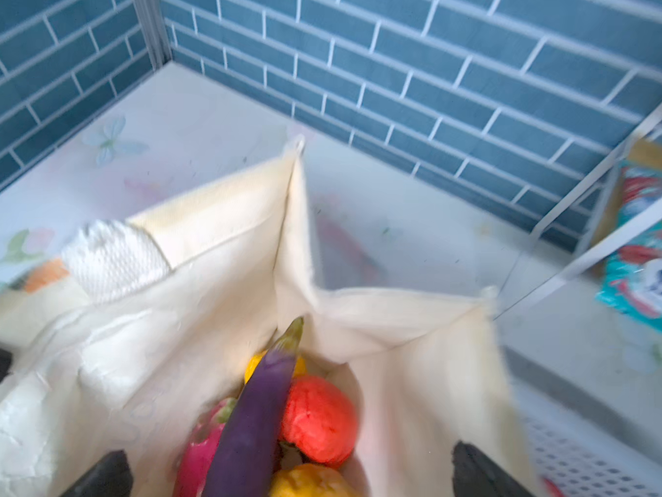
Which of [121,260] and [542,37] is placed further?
[542,37]

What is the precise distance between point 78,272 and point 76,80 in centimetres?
59.7

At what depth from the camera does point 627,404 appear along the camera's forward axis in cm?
44.6

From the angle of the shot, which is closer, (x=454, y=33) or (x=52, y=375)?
(x=52, y=375)

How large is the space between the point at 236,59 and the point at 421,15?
340 millimetres

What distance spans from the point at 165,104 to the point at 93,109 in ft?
0.457

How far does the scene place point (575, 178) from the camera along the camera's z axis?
506 millimetres

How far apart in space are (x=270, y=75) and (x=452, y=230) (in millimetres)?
405

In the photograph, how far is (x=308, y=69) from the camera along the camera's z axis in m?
0.575

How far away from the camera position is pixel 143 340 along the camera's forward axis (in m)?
0.183

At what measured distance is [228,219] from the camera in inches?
6.41

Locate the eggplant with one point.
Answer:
[244,441]

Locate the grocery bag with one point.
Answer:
(417, 335)

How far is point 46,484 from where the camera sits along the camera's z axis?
0.145m

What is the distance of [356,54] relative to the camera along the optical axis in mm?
522

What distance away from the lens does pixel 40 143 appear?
0.521 meters

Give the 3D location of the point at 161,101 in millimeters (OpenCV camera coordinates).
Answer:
(-318, -255, 602)

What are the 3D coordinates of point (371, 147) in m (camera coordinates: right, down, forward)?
(0.067, -0.163, 0.617)

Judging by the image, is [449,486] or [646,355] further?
[646,355]
